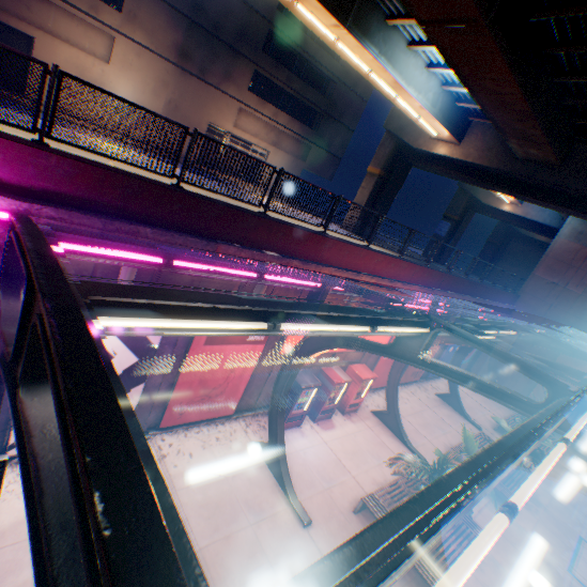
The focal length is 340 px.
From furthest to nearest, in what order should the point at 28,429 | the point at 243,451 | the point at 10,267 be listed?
the point at 243,451 → the point at 10,267 → the point at 28,429

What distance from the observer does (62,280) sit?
2.82 m

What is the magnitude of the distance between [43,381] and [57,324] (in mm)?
1068

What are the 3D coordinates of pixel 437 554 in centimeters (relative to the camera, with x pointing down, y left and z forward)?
(797, -440, 1089)

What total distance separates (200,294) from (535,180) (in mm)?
19756

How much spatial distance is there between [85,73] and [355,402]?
82.0 feet

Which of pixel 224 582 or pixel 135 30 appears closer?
pixel 224 582

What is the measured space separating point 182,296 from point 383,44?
1504cm

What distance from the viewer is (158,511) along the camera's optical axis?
52.0 inches

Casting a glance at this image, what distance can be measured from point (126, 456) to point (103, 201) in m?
6.21

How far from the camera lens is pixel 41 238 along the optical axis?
3.83 m

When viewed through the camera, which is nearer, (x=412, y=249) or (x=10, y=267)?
(x=10, y=267)

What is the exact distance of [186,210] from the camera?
293 inches

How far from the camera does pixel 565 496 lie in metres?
17.2

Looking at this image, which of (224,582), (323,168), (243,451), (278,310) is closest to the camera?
(278,310)

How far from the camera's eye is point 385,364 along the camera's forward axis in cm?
1764

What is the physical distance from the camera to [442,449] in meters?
16.3

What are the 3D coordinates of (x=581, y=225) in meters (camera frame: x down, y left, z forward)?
(-4.82, -20.01, 23.98)

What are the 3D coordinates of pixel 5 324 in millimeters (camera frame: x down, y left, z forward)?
(413, 3907, 4601)

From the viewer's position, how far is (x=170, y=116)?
24671mm

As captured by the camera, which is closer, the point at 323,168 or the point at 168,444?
the point at 168,444

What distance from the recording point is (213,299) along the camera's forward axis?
3945mm

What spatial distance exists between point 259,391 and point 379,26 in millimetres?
14815
